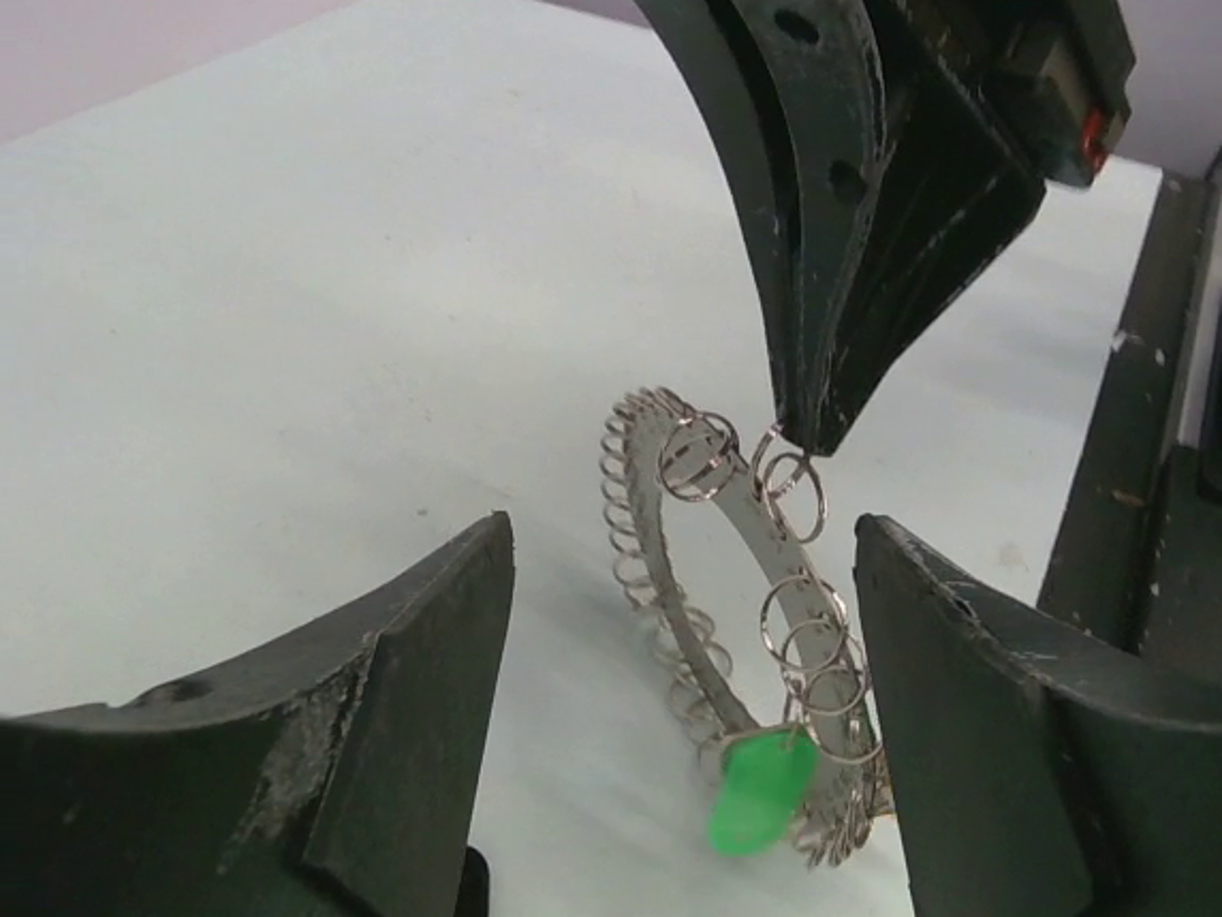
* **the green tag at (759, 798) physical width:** 2.3 centimetres
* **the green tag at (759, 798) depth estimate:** 22.5 centimetres
